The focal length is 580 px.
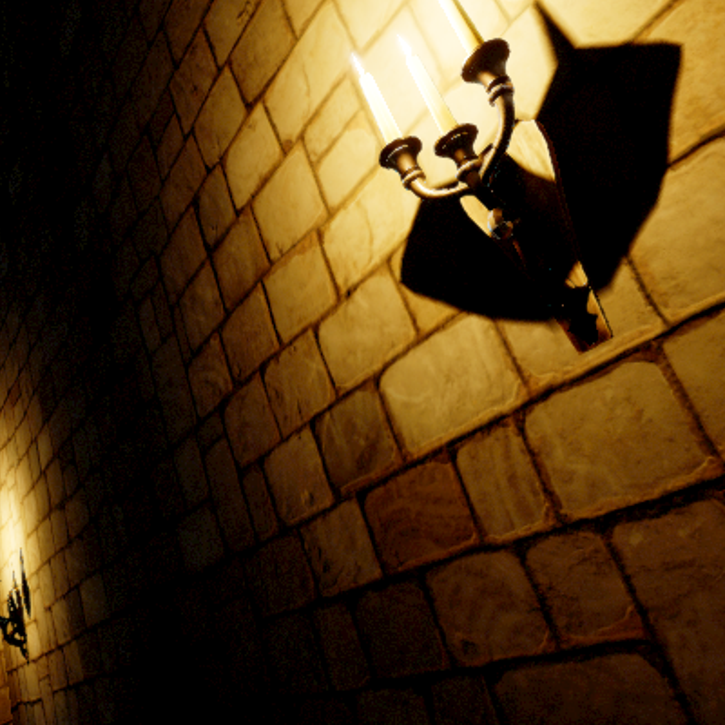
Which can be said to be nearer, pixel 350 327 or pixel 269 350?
pixel 350 327

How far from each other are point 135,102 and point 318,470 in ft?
8.18

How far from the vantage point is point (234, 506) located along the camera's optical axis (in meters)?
2.84

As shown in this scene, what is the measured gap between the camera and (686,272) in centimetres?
127

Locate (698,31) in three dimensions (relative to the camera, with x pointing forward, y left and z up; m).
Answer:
(1.20, -0.75, 0.73)

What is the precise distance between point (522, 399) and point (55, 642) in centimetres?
511

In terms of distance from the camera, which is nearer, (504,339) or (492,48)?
(492,48)

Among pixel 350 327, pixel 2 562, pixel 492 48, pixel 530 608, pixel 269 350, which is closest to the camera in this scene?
pixel 492 48

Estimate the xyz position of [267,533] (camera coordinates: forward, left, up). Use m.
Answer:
(2.64, 0.41, -0.75)

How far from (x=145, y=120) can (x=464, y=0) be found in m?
2.29

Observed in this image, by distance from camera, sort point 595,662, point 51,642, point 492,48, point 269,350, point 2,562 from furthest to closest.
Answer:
point 2,562, point 51,642, point 269,350, point 595,662, point 492,48

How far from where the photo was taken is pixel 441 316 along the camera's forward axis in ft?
5.92

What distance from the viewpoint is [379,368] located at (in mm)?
2031

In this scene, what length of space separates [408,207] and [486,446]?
80 centimetres

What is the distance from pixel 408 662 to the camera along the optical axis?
2.04 meters

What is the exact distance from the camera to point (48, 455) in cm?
501

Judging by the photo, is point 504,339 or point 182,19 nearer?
point 504,339

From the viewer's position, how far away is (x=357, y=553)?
2.19 meters

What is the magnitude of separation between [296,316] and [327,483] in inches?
26.6

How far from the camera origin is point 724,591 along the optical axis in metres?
1.26

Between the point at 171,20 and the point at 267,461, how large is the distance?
233 centimetres

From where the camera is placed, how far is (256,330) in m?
2.59

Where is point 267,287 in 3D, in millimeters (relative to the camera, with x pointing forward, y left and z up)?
(2514, 401, 326)
